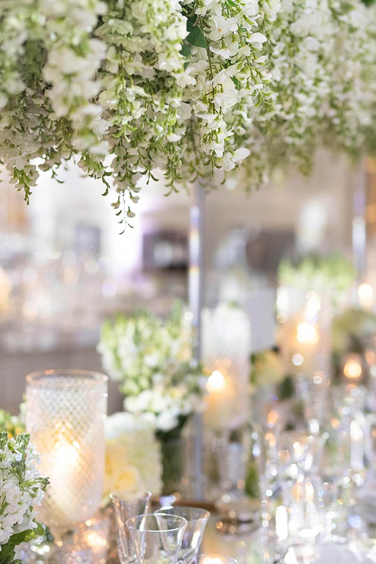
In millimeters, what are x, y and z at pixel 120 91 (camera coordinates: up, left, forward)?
(242, 86, 1325)

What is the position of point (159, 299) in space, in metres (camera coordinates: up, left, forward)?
(-0.13, 0.22, 7.75)

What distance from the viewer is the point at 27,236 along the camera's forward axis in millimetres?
9396

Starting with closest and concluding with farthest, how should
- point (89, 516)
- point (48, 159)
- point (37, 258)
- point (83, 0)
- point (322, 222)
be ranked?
point (83, 0)
point (48, 159)
point (89, 516)
point (37, 258)
point (322, 222)

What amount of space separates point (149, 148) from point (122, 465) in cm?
84

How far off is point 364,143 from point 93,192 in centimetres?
615

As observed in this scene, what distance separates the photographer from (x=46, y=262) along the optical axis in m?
7.35

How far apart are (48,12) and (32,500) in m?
0.69

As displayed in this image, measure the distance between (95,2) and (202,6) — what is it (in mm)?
345

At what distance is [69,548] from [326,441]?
836 mm

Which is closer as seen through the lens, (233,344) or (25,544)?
(25,544)

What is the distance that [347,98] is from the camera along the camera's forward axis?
2.61 metres

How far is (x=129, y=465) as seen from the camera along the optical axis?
2106 millimetres

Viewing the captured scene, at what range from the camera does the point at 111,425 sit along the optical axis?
2.28 metres

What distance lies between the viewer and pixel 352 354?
4.15 meters

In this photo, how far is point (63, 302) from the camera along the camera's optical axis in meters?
6.92

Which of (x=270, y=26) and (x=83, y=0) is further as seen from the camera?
(x=270, y=26)

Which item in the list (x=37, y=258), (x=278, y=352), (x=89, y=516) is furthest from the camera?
(x=37, y=258)

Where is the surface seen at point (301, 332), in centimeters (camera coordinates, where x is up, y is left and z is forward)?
(-18, -40, 365)

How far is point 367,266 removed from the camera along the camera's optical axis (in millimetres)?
6095

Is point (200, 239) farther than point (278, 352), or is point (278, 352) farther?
point (278, 352)

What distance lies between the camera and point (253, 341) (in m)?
3.14

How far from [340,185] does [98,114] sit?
400 inches
